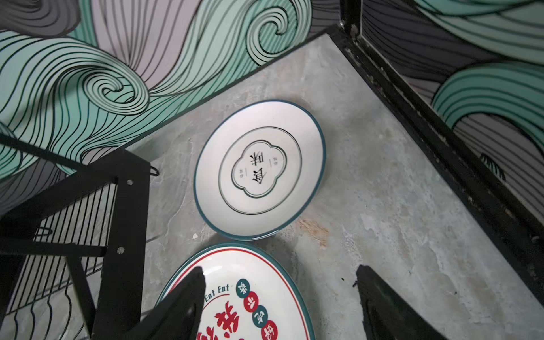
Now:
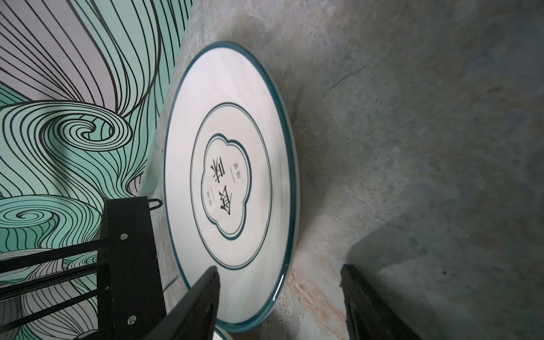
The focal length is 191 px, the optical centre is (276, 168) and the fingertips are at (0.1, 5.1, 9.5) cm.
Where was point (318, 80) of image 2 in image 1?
[336, 137]
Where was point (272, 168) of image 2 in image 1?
[303, 165]
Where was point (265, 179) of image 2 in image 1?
[295, 170]
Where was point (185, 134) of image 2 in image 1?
[232, 132]
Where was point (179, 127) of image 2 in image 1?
[230, 126]
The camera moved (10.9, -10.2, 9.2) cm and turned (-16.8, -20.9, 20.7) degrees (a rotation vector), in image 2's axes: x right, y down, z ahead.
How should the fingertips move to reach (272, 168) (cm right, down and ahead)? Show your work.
Match in image 1: (303, 165)
Lens distortion: small
Without the rotation = (303, 165) rotated by (16.8, 20.9, -20.7) degrees = (370, 78)
Shift in x = 370 − 272 = 98 px
Pixels from centre = 370 − 276 = 94 px
Depth = (focal length × move right − pixels from centre × move ahead) / shift = (191 × 10.9 − 94 × 9.2) / 98 = (2081.9 − 864.8) / 98 = 1217.1 / 98 = 12.4 cm
Right of the camera = (x − centre x) × depth / focal length = (272 − 276) × 12.4 / 191 = -0.3 cm
Down from the camera = (y − centre y) × depth / focal length = (168 − 168) × 12.4 / 191 = 0.0 cm
From the fingertips = (right, down, depth) − fingertips = (-0.3, 0.0, 12.4) − (0.1, 5.1, 9.5) = (-0.4, -5.1, 2.9) cm
Between the fingers? no
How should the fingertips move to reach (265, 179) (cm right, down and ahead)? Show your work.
Match in image 1: (295, 170)
Lens distortion: small
Without the rotation = (295, 170) rotated by (16.8, 20.9, -20.7) degrees = (361, 88)
Shift in x = 361 − 265 = 96 px
Pixels from centre = 361 − 276 = 85 px
Depth = (focal length × move right − pixels from centre × move ahead) / shift = (191 × 10.9 − 85 × 9.2) / 96 = (2081.9 − 782) / 96 = 1299.9 / 96 = 13.5 cm
Right of the camera = (x − centre x) × depth / focal length = (265 − 276) × 13.5 / 191 = -0.8 cm
Down from the camera = (y − centre y) × depth / focal length = (179 − 168) × 13.5 / 191 = 0.8 cm
From the fingertips = (right, down, depth) − fingertips = (-0.8, 0.8, 13.5) − (0.1, 5.1, 9.5) = (-0.9, -4.3, 4.0) cm
Between the fingers? no
